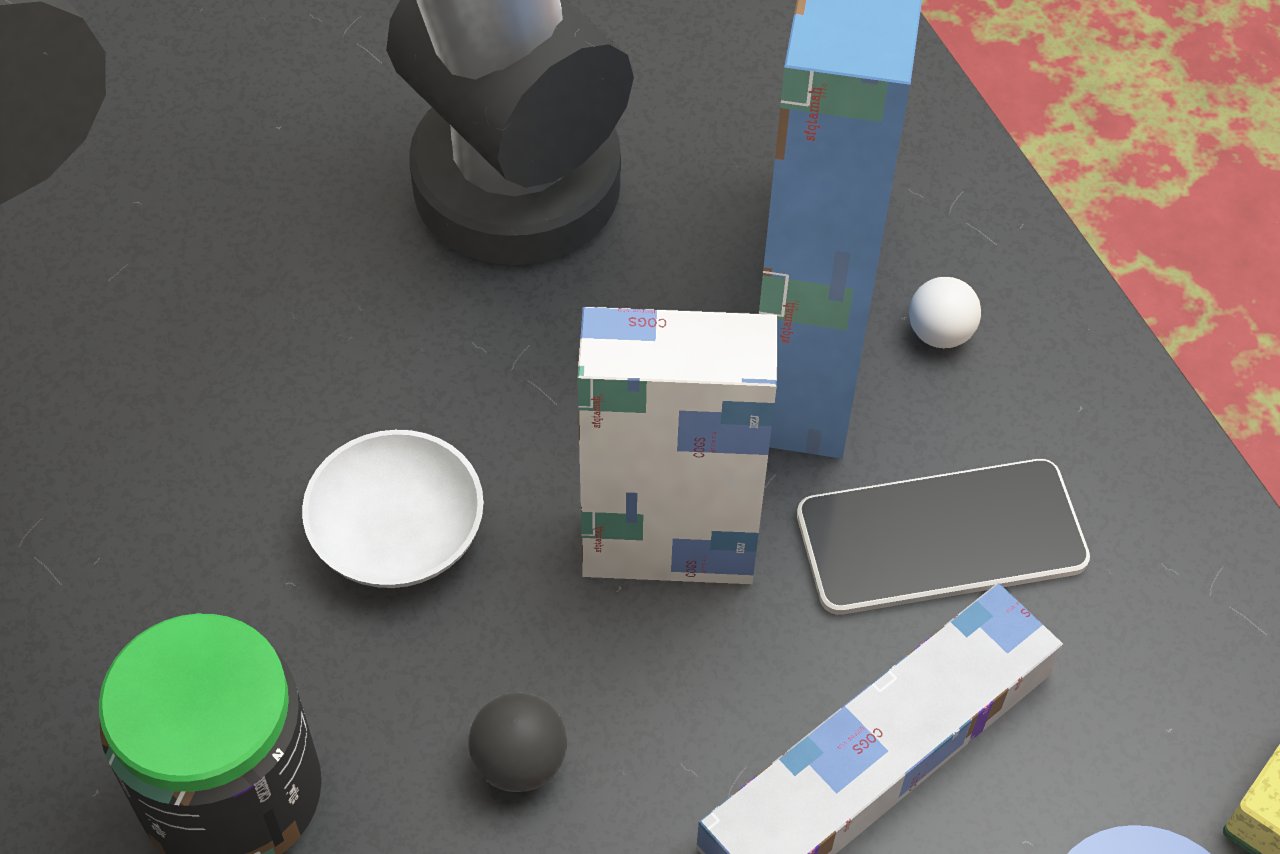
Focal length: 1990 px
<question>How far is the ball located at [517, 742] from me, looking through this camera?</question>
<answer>94.1 centimeters</answer>
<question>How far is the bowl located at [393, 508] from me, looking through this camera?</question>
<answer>105.9 centimeters</answer>
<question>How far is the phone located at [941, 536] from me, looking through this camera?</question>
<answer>104.8 centimeters</answer>
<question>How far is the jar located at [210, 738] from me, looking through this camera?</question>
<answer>87.0 centimeters</answer>
